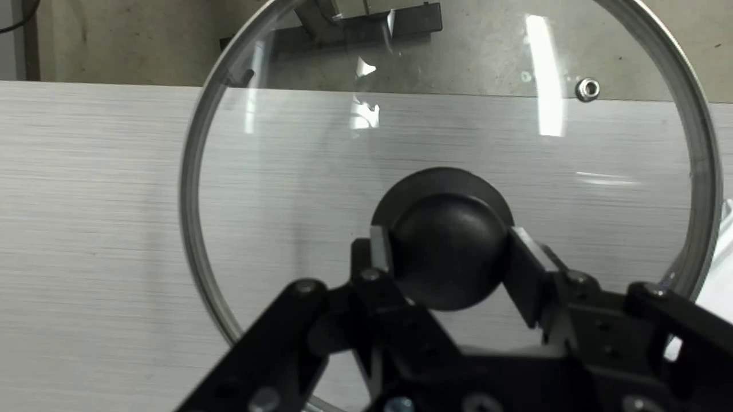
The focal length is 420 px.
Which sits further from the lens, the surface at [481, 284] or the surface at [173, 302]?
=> The surface at [173, 302]
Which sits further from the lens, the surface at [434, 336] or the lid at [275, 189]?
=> The lid at [275, 189]
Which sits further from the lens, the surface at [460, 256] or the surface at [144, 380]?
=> The surface at [144, 380]
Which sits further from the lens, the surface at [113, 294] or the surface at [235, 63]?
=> The surface at [113, 294]
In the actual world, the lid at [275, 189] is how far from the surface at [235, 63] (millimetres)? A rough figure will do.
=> 161 mm
